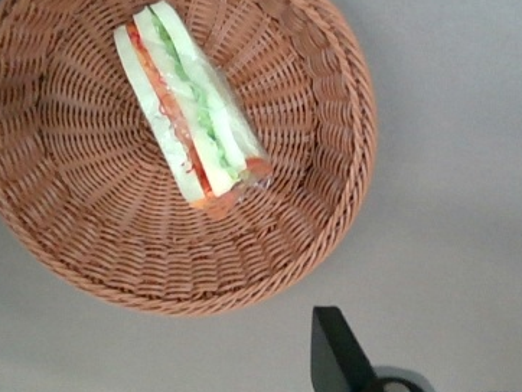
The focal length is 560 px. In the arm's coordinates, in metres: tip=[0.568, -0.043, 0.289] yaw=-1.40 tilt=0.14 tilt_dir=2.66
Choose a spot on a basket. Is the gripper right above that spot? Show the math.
Basket: at (71, 167)
Where the gripper would land: (228, 135)
Error right in the image ≈ -0.134 m
Error up in the image ≈ -0.056 m
Image right, in the arm's axes = (cos(yaw), sin(yaw)) = (cos(-1.40), sin(-1.40)) = (0.170, -0.985)
Image up, in the arm's axes = (-sin(yaw), cos(yaw)) = (0.985, 0.170)
Move = error right · image right + error up · image up = -0.134 · (0.170, -0.985) + (-0.056) · (0.985, 0.170) = (-0.078, 0.122) m
New position = tip + move = (0.568, -0.043) + (-0.078, 0.122) = (0.490, 0.079) m
Distance to move = √((-0.078)² + 0.122²) = 0.145 m
Lined up (within 0.02 m)? 0.145 ≥ 0.02, so no
